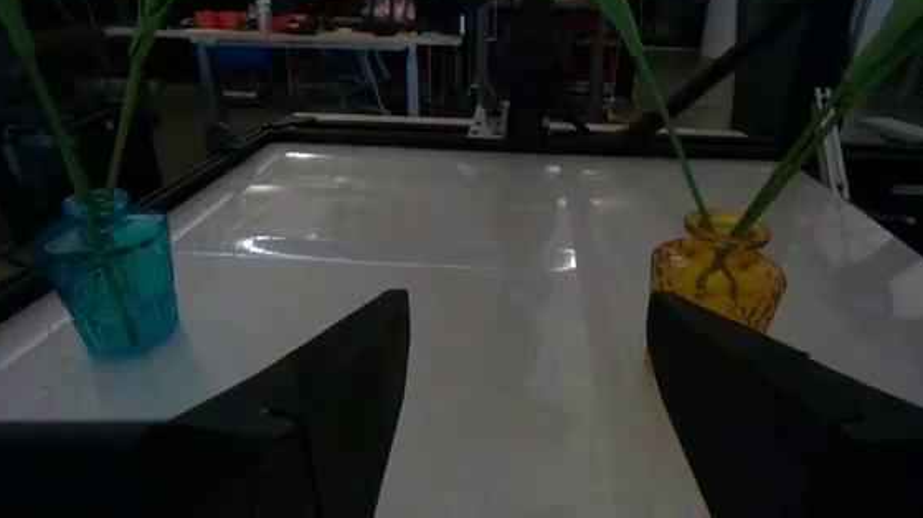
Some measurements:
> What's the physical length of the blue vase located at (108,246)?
4.1 inches
